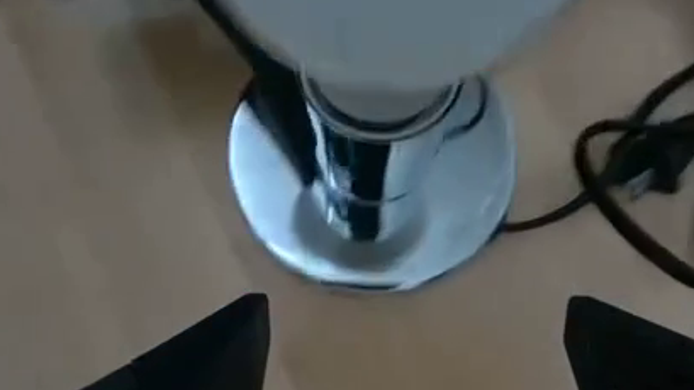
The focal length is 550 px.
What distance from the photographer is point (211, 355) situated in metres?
0.076

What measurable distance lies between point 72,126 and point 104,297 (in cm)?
6.5

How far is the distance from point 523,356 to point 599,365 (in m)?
0.103

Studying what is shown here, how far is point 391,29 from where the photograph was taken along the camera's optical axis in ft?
0.229

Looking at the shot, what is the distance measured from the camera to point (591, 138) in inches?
8.26

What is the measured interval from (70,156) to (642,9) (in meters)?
0.232

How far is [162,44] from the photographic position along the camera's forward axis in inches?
8.45

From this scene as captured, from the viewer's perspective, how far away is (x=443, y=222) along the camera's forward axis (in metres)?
0.194

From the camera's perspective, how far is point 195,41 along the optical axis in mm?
215

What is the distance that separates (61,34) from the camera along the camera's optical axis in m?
0.214

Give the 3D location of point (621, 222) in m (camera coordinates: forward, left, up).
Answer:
(0.200, -0.102, -0.010)

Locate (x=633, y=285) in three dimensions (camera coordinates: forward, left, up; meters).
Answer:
(0.195, -0.104, -0.033)

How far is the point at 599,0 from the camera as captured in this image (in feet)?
0.739

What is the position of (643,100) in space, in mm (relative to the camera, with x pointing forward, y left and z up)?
(214, -117, 37)

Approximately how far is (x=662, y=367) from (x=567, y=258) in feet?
0.421

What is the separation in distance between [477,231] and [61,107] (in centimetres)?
15.9

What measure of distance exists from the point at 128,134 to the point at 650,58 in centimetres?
20.6

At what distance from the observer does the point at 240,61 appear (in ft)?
0.700
